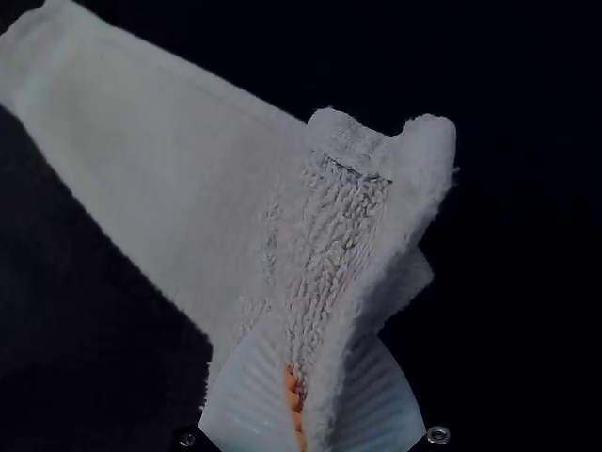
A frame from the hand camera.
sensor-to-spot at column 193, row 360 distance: 228 mm
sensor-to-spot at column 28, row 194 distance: 311 mm
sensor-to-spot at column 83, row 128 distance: 291 mm
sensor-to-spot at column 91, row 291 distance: 265 mm
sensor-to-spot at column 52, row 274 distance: 284 mm
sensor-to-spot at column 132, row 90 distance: 278 mm
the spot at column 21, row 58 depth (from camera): 321 mm
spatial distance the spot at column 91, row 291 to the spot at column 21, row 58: 205 mm
